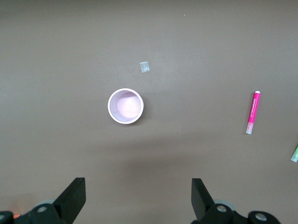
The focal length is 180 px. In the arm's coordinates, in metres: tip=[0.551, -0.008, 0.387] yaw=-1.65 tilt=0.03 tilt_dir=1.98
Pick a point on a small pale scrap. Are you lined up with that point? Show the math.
Small pale scrap: at (145, 68)
Spot straight below the gripper: (150, 121)
Offset right in the image ≈ -0.013 m
Offset up in the image ≈ 0.159 m
Image right, in the arm's axes = (cos(yaw), sin(yaw)) = (cos(-1.65), sin(-1.65)) = (-0.079, -0.997)
Image up, in the arm's axes = (-sin(yaw), cos(yaw)) = (0.997, -0.079)
Move = offset right × image right + offset up × image up = -0.013 × (-0.079, -0.997) + 0.159 × (0.997, -0.079) = (0.160, 0.000) m
New position = tip + move = (0.551, -0.008) + (0.160, 0.000) = (0.711, -0.008) m
Length of the move = √(0.160² + 0.000²) = 0.160 m
Lined up (within 0.02 m)? 0.160 ≥ 0.02, so no
